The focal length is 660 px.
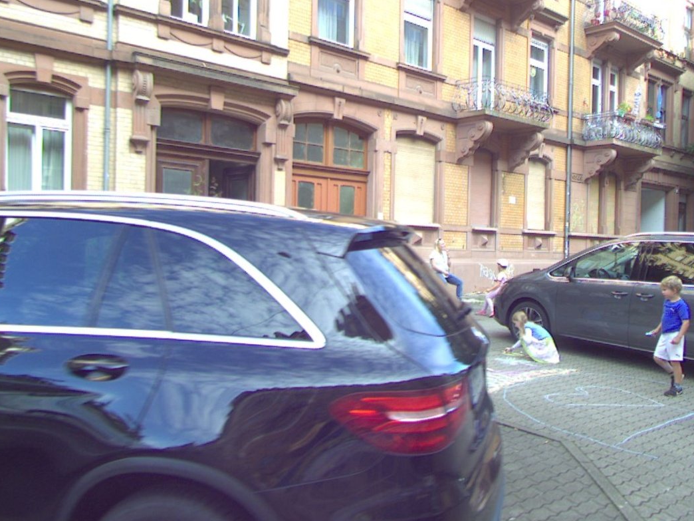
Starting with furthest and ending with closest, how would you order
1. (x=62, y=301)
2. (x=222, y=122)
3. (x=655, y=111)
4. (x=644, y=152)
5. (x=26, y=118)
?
(x=655, y=111) > (x=644, y=152) > (x=222, y=122) > (x=26, y=118) > (x=62, y=301)

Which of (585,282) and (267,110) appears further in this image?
(267,110)

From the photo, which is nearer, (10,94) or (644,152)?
(10,94)

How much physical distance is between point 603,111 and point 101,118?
15.9 meters

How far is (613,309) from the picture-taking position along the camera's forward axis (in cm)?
855

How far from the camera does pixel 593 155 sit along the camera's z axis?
21.5m

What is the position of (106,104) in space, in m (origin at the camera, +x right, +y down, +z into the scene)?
(-4.20, -2.62, 11.39)

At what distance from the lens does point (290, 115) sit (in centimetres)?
1364

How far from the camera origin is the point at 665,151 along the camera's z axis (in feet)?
84.1

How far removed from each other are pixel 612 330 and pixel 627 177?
54.5ft

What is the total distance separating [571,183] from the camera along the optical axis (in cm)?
2112

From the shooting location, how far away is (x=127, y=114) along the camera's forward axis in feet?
37.8

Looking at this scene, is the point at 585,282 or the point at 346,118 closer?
the point at 585,282

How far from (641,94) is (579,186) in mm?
5390

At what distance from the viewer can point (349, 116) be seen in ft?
49.6

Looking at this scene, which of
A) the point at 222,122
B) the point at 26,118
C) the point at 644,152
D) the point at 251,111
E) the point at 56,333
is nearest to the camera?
the point at 56,333

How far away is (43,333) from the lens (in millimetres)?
4082

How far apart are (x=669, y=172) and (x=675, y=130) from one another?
179 centimetres

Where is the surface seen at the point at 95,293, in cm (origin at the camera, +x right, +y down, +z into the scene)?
(-98, 12, 255)

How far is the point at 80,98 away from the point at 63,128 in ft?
1.95

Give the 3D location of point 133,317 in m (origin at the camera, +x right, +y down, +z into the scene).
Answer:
(-1.05, 0.27, 3.25)

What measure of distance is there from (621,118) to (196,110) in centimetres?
1426

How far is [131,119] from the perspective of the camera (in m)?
11.6
